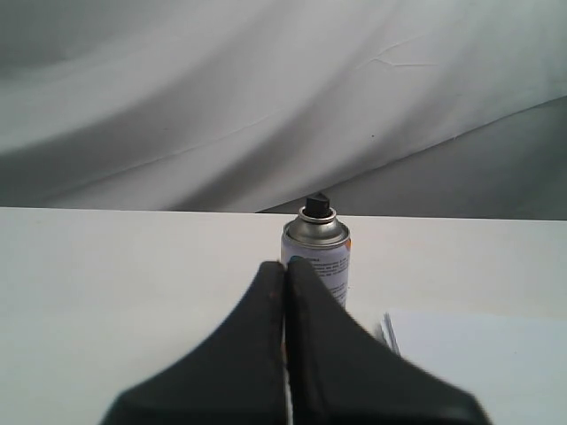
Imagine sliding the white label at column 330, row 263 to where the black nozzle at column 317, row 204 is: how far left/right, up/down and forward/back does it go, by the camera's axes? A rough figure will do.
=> left by 9 mm / up by 47 mm / forward by 7 mm
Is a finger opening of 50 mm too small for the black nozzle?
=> no
